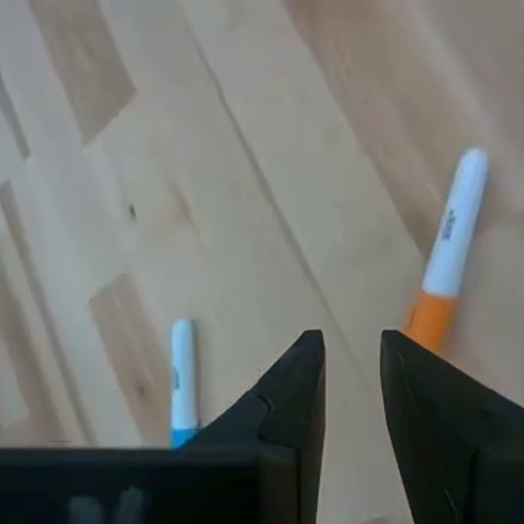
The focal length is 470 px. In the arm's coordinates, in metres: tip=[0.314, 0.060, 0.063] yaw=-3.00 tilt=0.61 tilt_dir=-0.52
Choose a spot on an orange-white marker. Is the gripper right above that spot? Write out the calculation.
Orange-white marker: pixel (435, 306)
Spot straight below the gripper: (425, 317)
Offset right in the picture ≈ 0.004 m
Offset up in the picture ≈ 0.005 m
Picture right, in the arm's axes = (cos(yaw), sin(yaw)) = (cos(-3.00), sin(-3.00)) = (-0.990, -0.141)
Picture up, in the arm's axes = (-sin(yaw), cos(yaw)) = (0.141, -0.990)
Move = offset right × picture right + offset up × picture up = 0.004 × (-0.990, -0.141) + 0.005 × (0.141, -0.990) = (-0.003, -0.006) m
Goal = tip + move = (0.314, 0.060) + (-0.003, -0.006) = (0.311, 0.054) m
Distance to move = √((-0.003)² + (-0.006)²) = 0.007 m
Lined up (within 0.02 m)? 0.007 < 0.02, so yes
